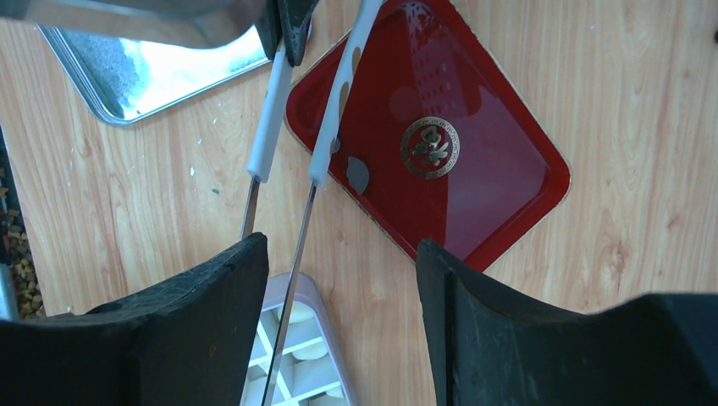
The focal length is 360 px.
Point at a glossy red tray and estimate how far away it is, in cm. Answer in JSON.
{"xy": [442, 131], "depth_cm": 32.7}
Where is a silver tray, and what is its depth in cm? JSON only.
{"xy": [133, 76], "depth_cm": 28.4}
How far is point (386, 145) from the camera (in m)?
0.322
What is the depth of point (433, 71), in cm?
31.5
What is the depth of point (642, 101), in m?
0.350
